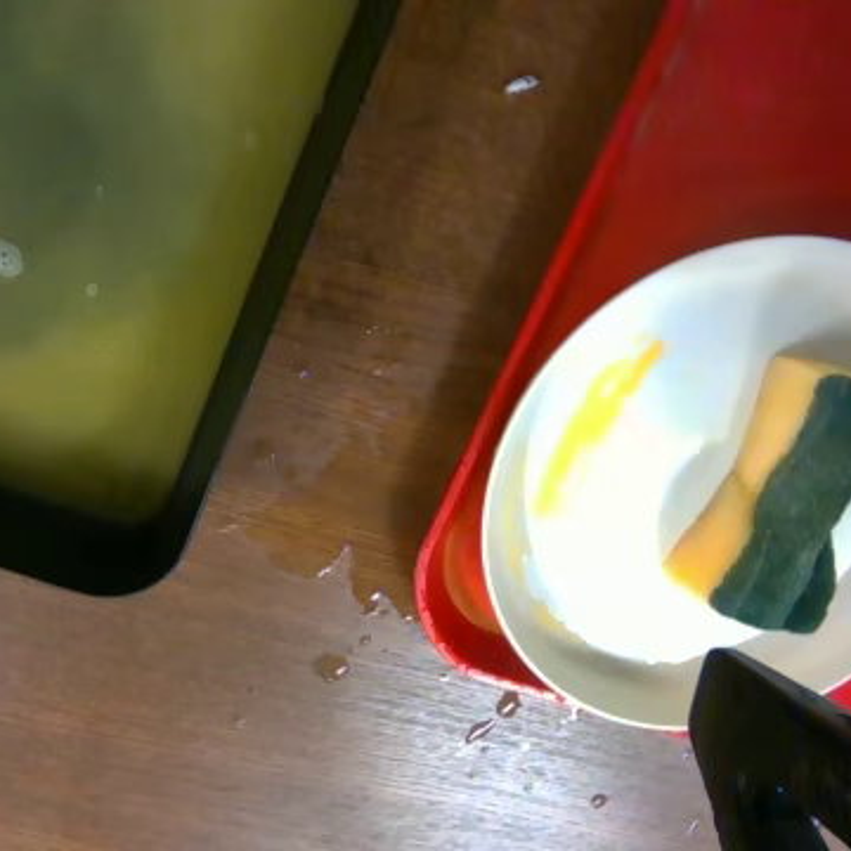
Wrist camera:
Operator: Relative to where the hand is now, is the plate located at x=807, y=296 left or right? Answer in a sentence.
Robot: For alignment with the plate located at x=807, y=296, the direction of travel is right.
Operator: I'm aiming for the red tray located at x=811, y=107: left or right from here? Answer in a sentence.
Robot: Relative to the gripper, the red tray is on the right.
Operator: Relative to the claw's center line in the wrist camera, how far up or down is the red tray? Answer in a sentence.
Robot: For the arm to point straight at the red tray, its up/down shift in the gripper's own frame is 6cm up.
